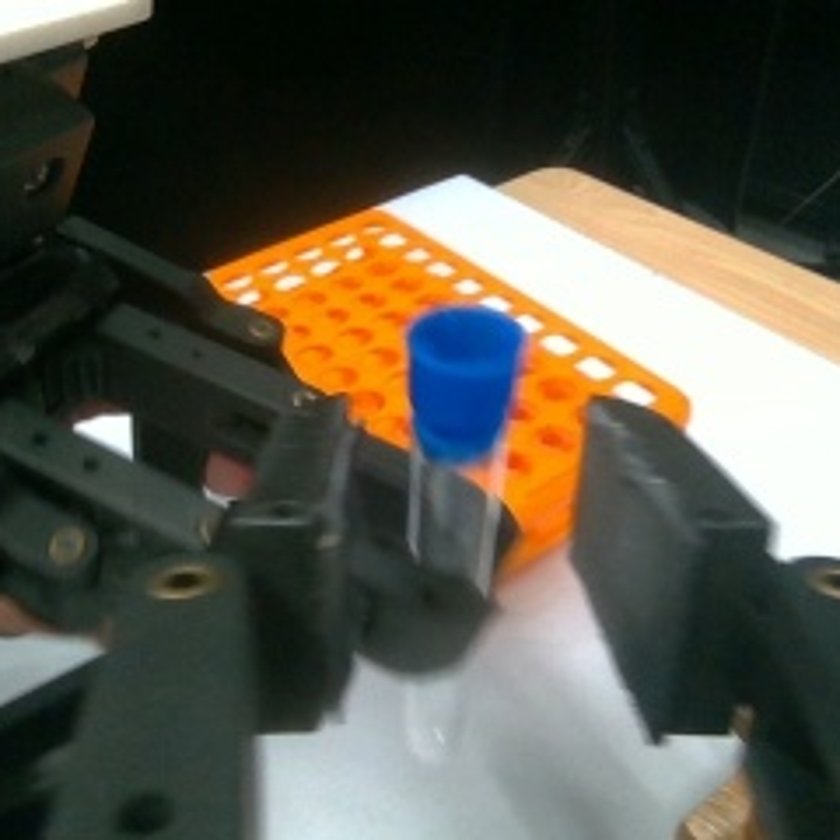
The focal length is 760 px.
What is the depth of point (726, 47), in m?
1.373
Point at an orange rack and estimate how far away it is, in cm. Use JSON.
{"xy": [351, 278], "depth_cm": 40.8}
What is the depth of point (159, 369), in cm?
15.9
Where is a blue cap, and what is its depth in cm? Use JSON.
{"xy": [467, 341], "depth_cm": 10.5}
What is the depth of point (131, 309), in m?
0.162
